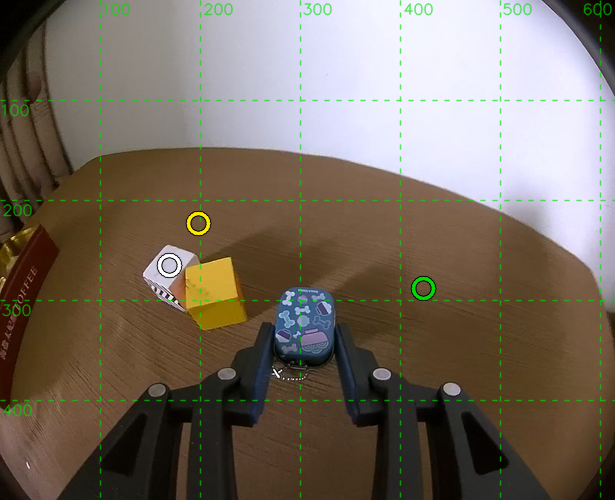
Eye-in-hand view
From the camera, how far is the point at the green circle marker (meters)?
0.167m
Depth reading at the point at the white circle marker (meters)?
0.133m
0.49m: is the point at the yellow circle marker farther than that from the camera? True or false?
false
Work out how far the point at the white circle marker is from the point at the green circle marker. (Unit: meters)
0.180m
